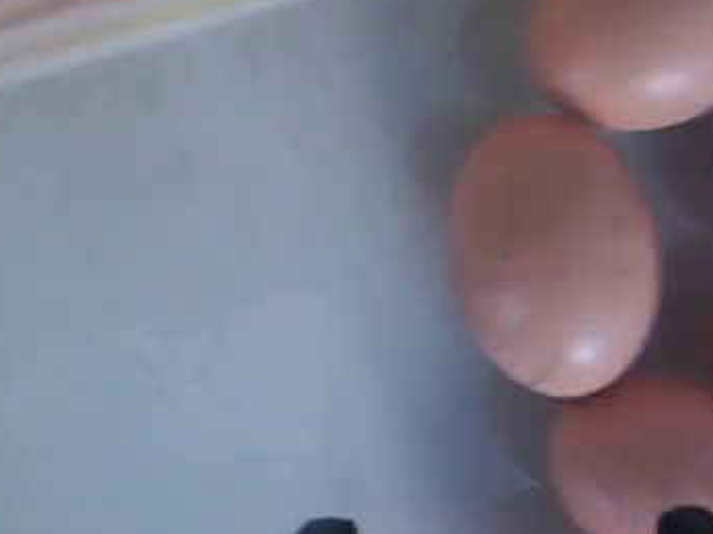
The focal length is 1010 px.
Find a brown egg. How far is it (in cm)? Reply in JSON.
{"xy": [549, 229], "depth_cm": 19.5}
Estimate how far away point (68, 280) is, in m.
0.205
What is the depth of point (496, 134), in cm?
20.4
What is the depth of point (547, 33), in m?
0.197
